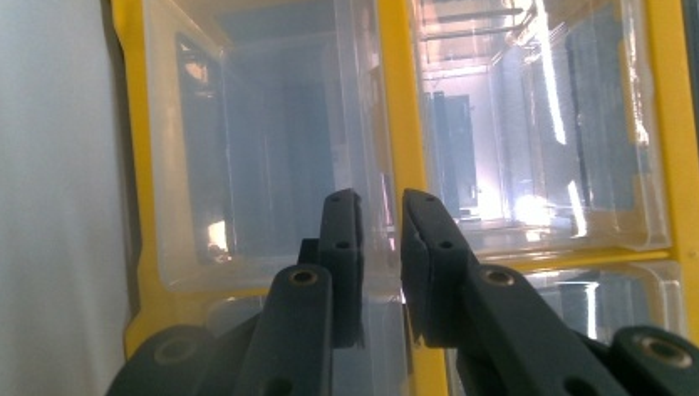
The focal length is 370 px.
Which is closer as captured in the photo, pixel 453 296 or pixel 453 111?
pixel 453 296

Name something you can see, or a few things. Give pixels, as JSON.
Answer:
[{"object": "clear bottom-row drawer", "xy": [376, 358]}]

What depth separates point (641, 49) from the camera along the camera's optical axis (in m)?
0.133

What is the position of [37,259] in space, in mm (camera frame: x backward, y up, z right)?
(-106, -18, -92)

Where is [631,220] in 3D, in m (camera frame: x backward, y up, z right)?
(-0.133, -0.008, 0.103)

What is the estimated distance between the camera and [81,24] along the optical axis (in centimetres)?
13.1

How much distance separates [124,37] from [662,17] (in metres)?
0.199

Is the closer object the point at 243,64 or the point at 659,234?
the point at 659,234

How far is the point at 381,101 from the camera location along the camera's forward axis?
116mm

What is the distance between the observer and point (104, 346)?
0.416 ft

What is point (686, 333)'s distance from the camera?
0.388 ft

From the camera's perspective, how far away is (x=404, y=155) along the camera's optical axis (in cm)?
11.6

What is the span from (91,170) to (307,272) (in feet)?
0.342

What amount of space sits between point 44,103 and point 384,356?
0.130 metres

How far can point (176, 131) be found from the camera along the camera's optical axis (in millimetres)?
140

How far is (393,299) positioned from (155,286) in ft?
0.264

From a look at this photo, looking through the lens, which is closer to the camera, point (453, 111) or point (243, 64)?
point (243, 64)

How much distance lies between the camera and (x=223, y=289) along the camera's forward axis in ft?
0.361
